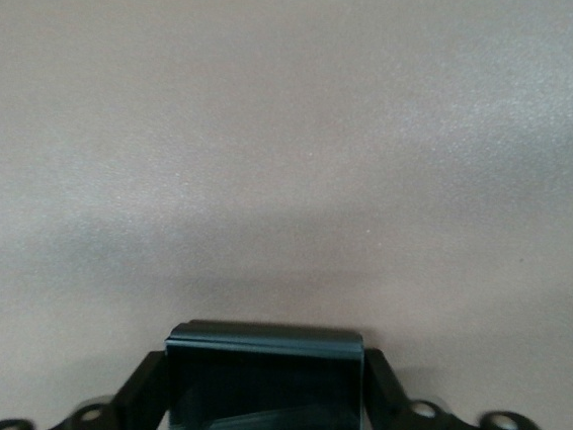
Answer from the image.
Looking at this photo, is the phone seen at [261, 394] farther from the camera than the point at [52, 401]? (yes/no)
no

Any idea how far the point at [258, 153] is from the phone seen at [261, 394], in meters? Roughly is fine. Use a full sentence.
As the crow flies, the point at [258, 153] to the phone seen at [261, 394] is 0.09 meters.

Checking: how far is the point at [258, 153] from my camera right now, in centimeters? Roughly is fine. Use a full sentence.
The point at [258, 153] has a depth from the camera of 14 centimeters.

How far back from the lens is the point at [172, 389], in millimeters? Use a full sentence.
The point at [172, 389] appears at a camera distance of 140 millimeters.

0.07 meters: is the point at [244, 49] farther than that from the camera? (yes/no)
yes

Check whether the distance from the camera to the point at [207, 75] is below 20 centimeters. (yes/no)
yes

